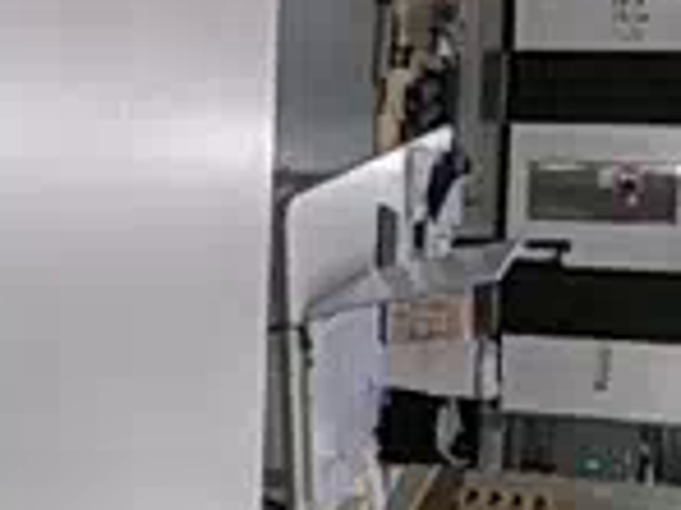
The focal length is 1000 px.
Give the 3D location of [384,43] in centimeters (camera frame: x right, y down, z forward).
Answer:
(21.1, -100.4, 473.0)

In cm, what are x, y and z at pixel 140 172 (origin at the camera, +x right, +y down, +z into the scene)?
(-10.5, -4.4, 52.8)

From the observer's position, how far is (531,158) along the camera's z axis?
10.280 metres

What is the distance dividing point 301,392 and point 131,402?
0.657m

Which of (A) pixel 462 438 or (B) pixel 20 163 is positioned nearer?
(B) pixel 20 163

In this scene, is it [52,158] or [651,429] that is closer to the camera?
[52,158]

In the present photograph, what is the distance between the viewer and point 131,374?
0.525 m

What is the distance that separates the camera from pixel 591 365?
1012.2cm

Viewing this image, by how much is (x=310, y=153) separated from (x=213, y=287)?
127.84 inches

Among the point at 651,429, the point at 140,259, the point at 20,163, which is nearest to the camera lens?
the point at 20,163

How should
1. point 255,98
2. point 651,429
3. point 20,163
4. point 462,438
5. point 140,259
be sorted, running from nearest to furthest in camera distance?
point 20,163
point 140,259
point 255,98
point 462,438
point 651,429

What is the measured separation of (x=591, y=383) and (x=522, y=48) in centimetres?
353.3

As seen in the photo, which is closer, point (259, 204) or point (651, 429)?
point (259, 204)

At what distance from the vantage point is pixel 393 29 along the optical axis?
192.20 inches

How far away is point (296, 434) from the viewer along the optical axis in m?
1.180

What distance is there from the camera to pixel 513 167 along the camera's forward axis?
33.859ft

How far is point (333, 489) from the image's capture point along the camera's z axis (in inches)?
50.66

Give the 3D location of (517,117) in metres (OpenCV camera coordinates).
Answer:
(1.844, -1.433, 10.294)

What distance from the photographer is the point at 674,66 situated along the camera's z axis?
9912mm

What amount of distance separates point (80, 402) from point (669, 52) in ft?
33.645

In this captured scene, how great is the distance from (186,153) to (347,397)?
825 mm

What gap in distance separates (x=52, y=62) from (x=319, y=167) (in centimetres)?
347.7

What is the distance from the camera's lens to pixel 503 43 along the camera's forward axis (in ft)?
33.669
